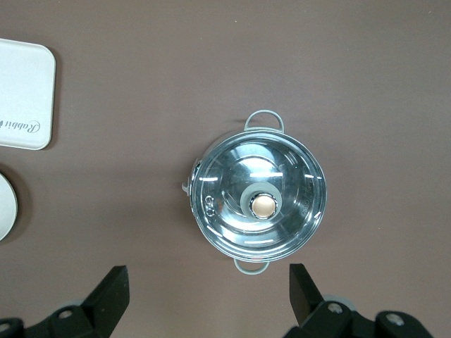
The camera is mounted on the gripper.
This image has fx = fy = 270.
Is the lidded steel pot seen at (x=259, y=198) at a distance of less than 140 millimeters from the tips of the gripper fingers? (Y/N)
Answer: N
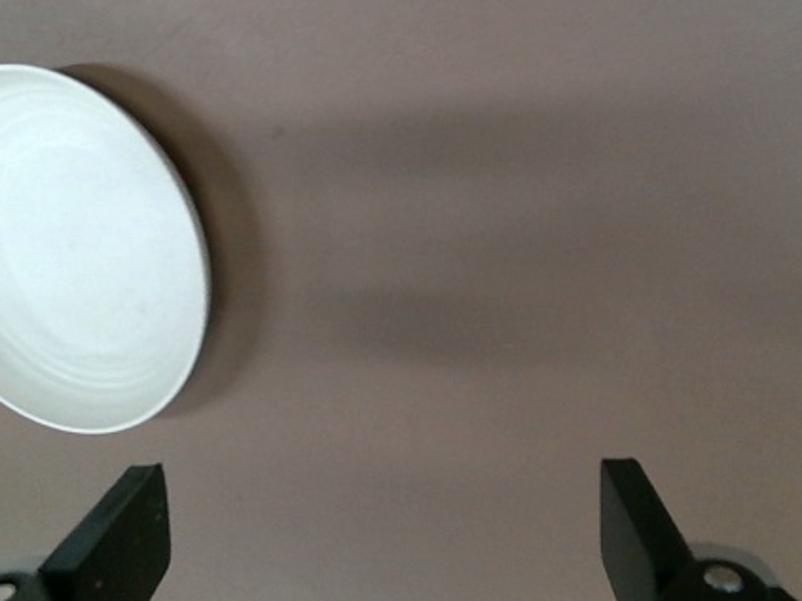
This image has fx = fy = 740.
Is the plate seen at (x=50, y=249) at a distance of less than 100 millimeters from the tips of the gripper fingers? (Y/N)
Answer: N
